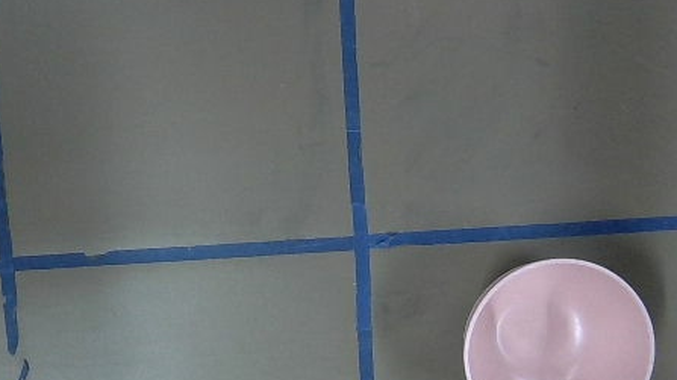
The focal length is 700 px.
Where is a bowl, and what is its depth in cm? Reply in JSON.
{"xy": [561, 330], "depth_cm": 48.5}
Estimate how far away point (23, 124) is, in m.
0.469
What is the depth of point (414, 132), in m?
0.472
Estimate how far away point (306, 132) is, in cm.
47.1
